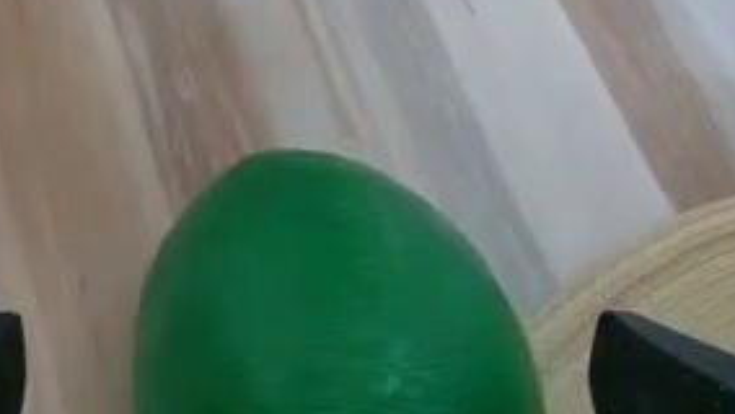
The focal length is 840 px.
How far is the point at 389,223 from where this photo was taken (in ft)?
0.464

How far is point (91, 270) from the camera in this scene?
0.181 meters

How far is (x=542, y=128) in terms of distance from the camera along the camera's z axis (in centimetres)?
24.1

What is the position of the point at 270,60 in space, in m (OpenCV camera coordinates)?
(-0.026, -0.039, 0.221)

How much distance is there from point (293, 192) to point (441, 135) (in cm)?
9.3

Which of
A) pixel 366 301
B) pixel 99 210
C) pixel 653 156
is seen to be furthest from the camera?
pixel 653 156

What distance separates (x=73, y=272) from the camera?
179 mm

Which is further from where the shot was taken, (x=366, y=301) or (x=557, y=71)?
(x=557, y=71)

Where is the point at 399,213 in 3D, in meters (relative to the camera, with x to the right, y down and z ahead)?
(0.005, 0.001, 0.145)

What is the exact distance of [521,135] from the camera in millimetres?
238

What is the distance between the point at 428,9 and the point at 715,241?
0.327ft

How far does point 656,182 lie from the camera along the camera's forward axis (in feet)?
0.805

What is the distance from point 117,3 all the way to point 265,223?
0.106 m

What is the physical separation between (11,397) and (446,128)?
6.11 inches

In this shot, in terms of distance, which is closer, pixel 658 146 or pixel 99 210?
pixel 99 210

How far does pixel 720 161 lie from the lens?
0.841 ft

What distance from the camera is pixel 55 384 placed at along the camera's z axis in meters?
0.167

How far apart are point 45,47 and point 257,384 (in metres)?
0.119

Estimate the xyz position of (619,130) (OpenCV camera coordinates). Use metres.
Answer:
(0.069, -0.021, 0.250)

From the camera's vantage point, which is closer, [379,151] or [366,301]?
[366,301]

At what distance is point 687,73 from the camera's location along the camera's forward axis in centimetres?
26.8

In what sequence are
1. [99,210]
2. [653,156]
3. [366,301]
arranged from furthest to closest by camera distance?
[653,156] > [99,210] > [366,301]
